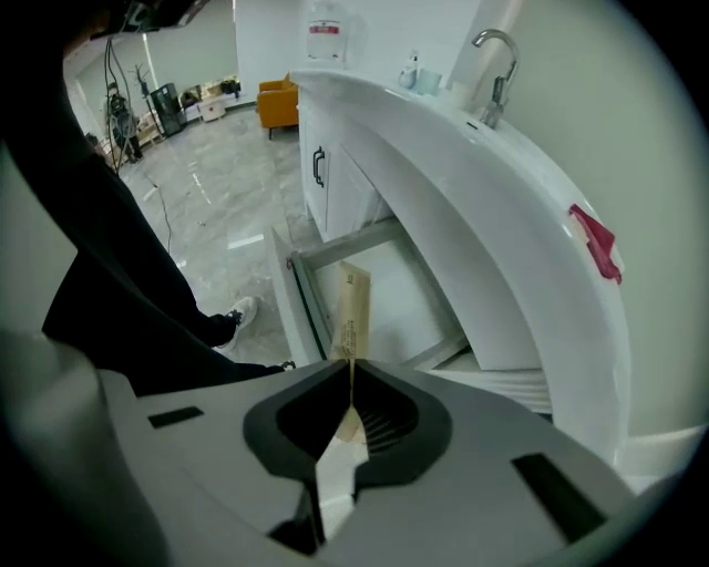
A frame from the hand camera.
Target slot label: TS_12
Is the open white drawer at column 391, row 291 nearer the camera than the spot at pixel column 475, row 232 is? No.
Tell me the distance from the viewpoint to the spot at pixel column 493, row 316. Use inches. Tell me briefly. Roughly 4.8 inches from the viewpoint.
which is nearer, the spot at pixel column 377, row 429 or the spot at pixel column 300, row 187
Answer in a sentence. The spot at pixel column 377, row 429 is nearer the lens.
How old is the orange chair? The photo can't show the age of the orange chair.
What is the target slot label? The target slot label is TS_12.
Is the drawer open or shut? Open.
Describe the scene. A gripper holds a flat tan packet near a white cabinet with a curved countertop and a chrome faucet. A person in dark trousers and light shoes stands to the left on a shiny grey tiled floor. An orange chair and various other items are in the background.
